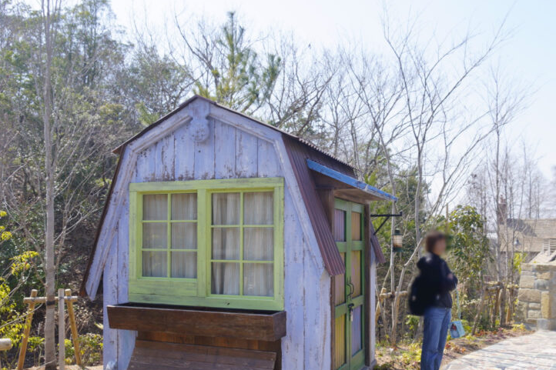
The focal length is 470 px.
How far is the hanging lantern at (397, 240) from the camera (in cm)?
696.1
